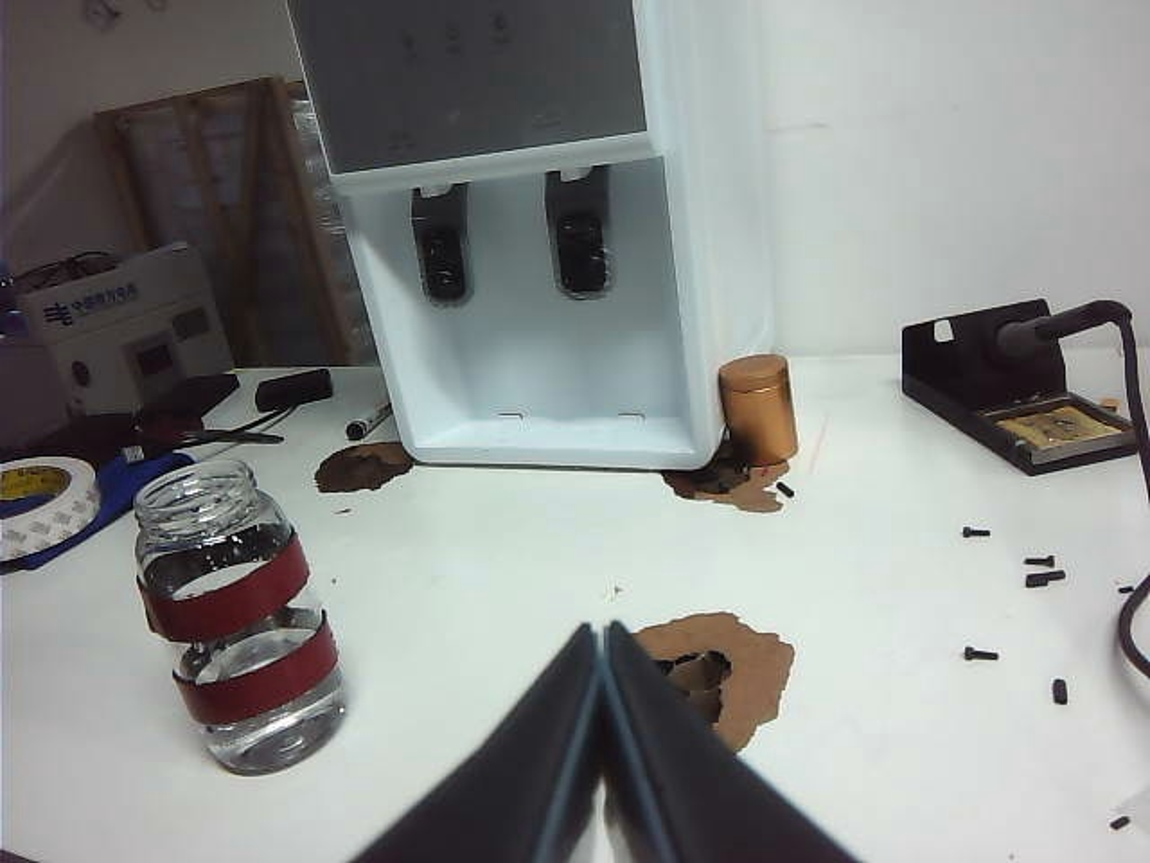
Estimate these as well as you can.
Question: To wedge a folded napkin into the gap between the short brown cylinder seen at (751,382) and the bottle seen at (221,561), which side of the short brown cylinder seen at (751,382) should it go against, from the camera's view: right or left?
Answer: left

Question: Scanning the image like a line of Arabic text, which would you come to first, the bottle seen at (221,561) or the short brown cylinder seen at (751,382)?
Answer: the short brown cylinder

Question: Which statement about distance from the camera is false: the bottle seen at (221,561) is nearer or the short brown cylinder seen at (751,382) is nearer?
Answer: the short brown cylinder is nearer

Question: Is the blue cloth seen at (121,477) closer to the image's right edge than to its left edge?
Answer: no

